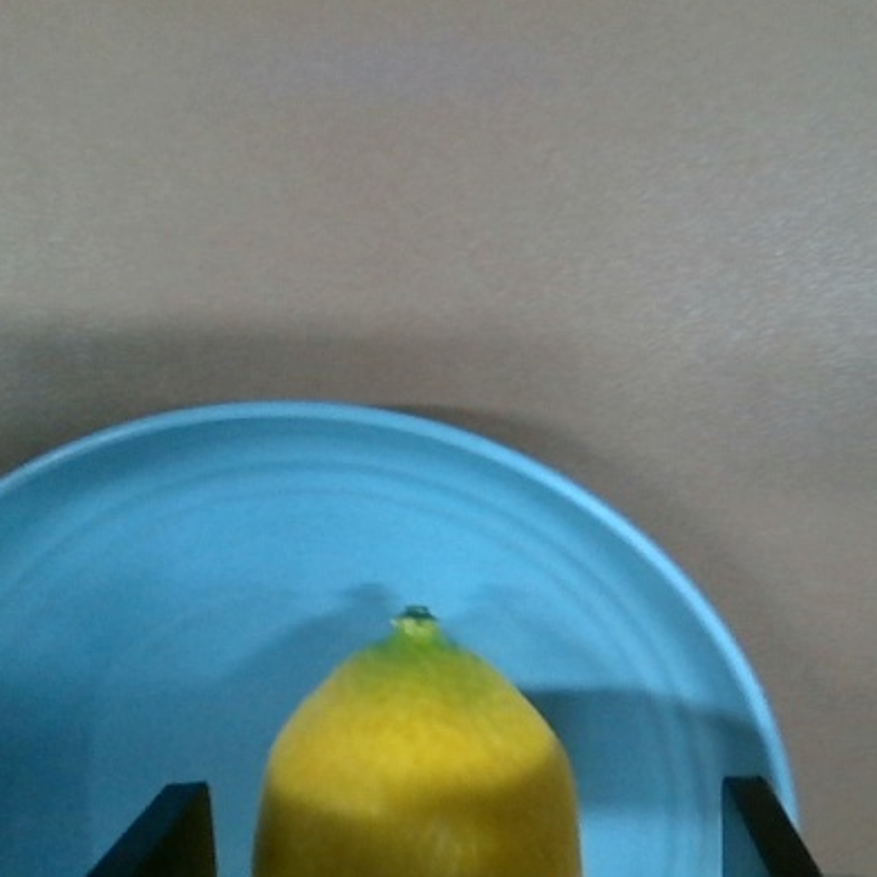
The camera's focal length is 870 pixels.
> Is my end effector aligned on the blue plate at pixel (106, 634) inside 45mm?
no
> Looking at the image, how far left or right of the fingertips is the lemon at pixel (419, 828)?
left 6mm
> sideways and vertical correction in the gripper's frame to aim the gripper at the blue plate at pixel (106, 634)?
left 73mm, up 27mm
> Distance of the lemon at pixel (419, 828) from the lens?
133mm
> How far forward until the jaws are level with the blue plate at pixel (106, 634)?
11mm
